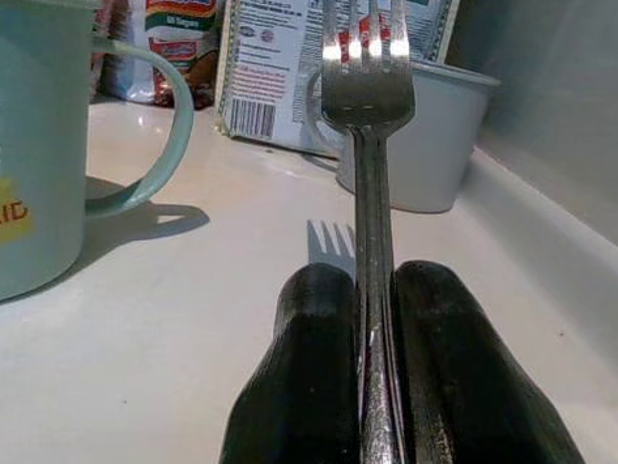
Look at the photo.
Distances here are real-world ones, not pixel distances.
How far is it from the point at x=295, y=34 over to the point at x=246, y=220?

16.3 cm

What's the spatial distance between the point at x=89, y=362 and the point at x=478, y=171?

25.5 cm

the depth at the point at x=89, y=362?

13.3 cm

